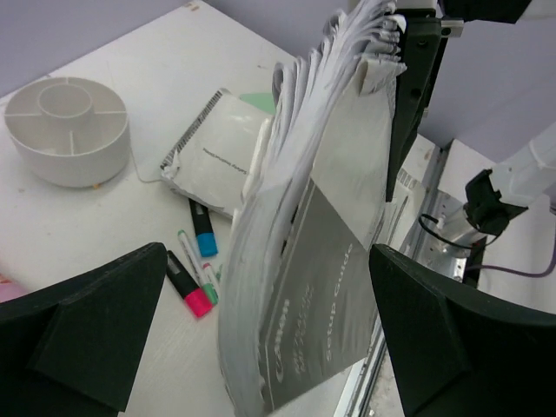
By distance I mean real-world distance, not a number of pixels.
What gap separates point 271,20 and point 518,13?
69.9 cm

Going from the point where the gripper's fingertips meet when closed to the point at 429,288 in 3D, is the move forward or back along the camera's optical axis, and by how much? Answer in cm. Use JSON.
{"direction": "back", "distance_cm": 5.7}

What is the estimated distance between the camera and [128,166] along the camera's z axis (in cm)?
54.7

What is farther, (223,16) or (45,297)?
(223,16)

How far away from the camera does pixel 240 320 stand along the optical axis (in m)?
0.13

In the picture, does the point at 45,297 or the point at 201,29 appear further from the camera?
the point at 201,29

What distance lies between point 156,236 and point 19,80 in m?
0.36

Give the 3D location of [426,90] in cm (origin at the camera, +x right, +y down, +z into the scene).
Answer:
(10.6, -8.8, 24.4)

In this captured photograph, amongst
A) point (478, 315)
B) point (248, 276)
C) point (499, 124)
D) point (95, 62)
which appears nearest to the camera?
point (478, 315)

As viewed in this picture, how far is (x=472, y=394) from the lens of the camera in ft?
0.24

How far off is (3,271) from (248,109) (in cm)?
48.1

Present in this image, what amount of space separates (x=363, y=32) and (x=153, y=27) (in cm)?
74.5

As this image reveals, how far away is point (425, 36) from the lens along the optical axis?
0.698ft

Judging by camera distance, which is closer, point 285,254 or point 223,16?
point 285,254

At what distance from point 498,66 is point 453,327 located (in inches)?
31.23

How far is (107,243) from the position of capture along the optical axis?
0.47m

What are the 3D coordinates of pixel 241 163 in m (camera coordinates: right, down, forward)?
(-0.071, -0.088, 0.613)

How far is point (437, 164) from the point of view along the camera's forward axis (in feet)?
2.55

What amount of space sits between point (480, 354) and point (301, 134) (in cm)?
9.7

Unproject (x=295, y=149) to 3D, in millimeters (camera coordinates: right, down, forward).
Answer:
(6, -25, 135)

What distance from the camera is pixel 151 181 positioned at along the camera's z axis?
54.4cm

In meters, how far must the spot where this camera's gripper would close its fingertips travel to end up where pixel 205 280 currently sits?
0.36

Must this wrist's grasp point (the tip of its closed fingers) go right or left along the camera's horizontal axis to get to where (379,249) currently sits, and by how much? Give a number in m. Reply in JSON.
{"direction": "right", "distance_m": 0.046}

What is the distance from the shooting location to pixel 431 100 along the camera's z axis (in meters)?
0.79

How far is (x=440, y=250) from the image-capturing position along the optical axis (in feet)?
2.05

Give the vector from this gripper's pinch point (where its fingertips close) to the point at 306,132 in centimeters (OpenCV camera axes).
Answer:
(1.6, -4.9, -1.2)

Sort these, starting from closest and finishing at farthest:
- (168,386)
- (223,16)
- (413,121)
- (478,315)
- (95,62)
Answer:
1. (478,315)
2. (413,121)
3. (168,386)
4. (95,62)
5. (223,16)
